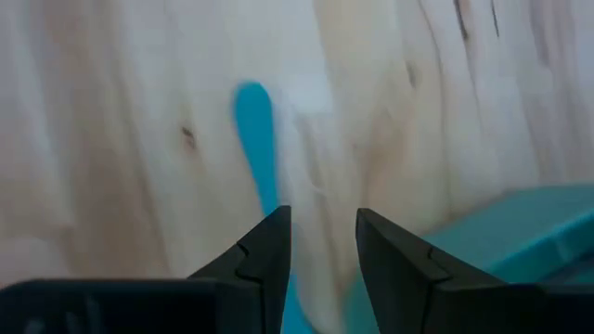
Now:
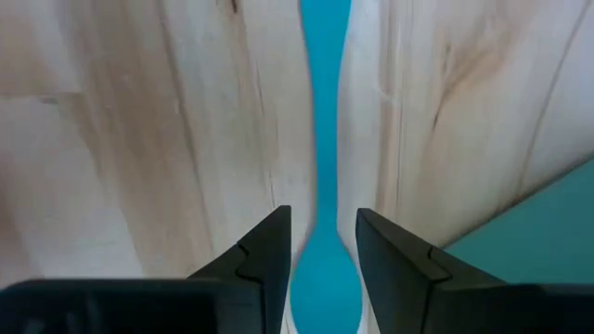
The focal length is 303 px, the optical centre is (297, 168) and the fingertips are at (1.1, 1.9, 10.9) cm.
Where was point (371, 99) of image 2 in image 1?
[306, 192]
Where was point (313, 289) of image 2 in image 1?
out of view
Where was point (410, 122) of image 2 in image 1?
[343, 204]
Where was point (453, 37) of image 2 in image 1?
[356, 139]
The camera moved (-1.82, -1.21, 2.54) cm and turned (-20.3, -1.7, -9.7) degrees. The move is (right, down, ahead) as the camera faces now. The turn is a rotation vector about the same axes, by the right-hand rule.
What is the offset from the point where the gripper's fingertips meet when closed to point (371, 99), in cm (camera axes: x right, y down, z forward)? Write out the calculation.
Same point in image 1: (306, 192)
Lens distortion: small
With the camera's turn undone = (306, 192) rotated by (20.3, 1.7, 9.7) degrees = (321, 85)
Parallax in x = 321 - 371 = -50 px
Pixels from centre = 321 - 297 = 24 px
Depth = (focal length · move right - pixels from centre · move ahead) / parallax = (303 · (-1.82) - 24 · 2.54) / (-50) = (-551.46 - 60.96) / (-50) = -612.42 / (-50) = 12.2 cm
Right of the camera = (x - centre x) · depth / focal length = (371 - 297) · 12.2 / 303 = 3.0 cm
Down from the camera = (y - centre y) · depth / focal length = (99 - 168) · 12.2 / 303 = -2.8 cm
From the fingertips = (right, down, depth) - fingertips = (3.0, -2.8, 12.2) - (1.1, 1.9, 10.9) = (1.9, -4.7, 1.3) cm
Between the fingers? no
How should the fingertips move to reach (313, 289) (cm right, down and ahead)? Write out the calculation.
Same point in image 1: out of view, so can't triangulate
Depth ≈ 15.5 cm
Right of the camera = (x - centre x) · depth / focal length = (313 - 297) · 15.5 / 303 = 0.8 cm
Down from the camera = (y - centre y) · depth / focal length = (289 - 168) · 15.5 / 303 = 6.2 cm
From the fingertips = (right, down, depth) - fingertips = (0.8, 6.2, 15.5) - (1.1, 1.9, 10.9) = (-0.3, 4.3, 4.6) cm
Between the fingers? no
